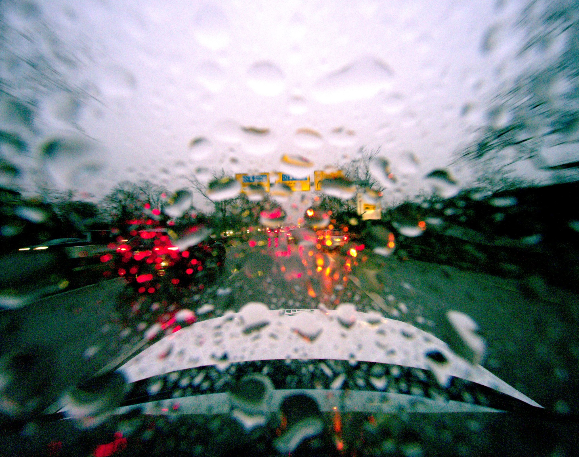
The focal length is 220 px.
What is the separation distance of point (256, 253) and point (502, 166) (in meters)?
19.7

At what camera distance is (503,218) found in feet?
39.8

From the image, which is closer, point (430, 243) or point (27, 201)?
point (430, 243)

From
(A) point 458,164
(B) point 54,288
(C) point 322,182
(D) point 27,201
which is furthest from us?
(D) point 27,201

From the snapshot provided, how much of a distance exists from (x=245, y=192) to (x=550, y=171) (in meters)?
20.7

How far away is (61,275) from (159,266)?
577 centimetres

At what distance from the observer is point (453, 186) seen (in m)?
29.6

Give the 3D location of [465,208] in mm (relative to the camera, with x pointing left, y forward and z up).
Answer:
(-13659, 17223, 1487)

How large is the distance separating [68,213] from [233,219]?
32.6 meters

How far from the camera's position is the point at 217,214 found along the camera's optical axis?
2172 centimetres

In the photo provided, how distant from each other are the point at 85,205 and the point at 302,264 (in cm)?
4121

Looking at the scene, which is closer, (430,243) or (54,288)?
(54,288)

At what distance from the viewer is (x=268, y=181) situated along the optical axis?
2150 cm

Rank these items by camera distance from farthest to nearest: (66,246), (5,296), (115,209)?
(115,209), (66,246), (5,296)

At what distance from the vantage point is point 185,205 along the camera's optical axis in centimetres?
2065

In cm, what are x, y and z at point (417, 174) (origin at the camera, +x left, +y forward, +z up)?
(-1125, 1973, 475)

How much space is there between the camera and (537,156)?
11130 mm

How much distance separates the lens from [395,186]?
818 inches

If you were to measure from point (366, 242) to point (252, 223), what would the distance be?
11039 mm

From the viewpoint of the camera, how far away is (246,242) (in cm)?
2168

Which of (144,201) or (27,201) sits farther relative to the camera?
(144,201)

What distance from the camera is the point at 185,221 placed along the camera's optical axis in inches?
813

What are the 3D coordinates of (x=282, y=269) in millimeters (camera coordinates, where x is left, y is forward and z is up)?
(1081, 21467, -4166)
